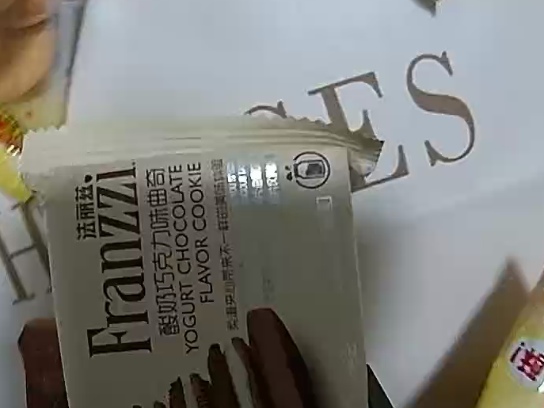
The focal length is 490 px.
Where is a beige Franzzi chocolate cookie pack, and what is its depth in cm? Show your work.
Position in the image: (207, 272)
Edges: (64, 373), (364, 360)
Apparent size = √((364 - 64)² + (373 - 360)²) = 300 px
Physical size ≈ 5.4 cm
Distance = focal length × physical size / apparent size = 490 × 5.4 / 300 = 8.8 cm
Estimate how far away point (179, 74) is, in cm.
13.4
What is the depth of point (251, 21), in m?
0.13
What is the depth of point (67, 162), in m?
0.08
